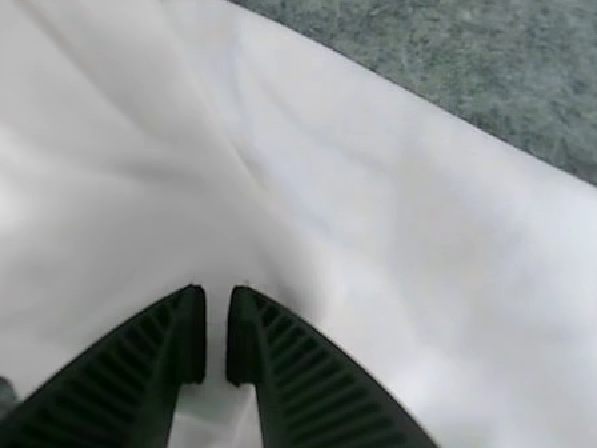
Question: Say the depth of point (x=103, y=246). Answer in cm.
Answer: 13.7cm.

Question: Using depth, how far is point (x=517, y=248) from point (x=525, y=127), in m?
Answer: 0.033m.

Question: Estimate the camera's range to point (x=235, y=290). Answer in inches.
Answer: 5.1in.

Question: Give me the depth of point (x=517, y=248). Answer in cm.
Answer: 15.2cm.

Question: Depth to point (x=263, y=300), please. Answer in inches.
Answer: 4.8in.

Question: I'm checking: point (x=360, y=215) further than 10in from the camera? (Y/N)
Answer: N.

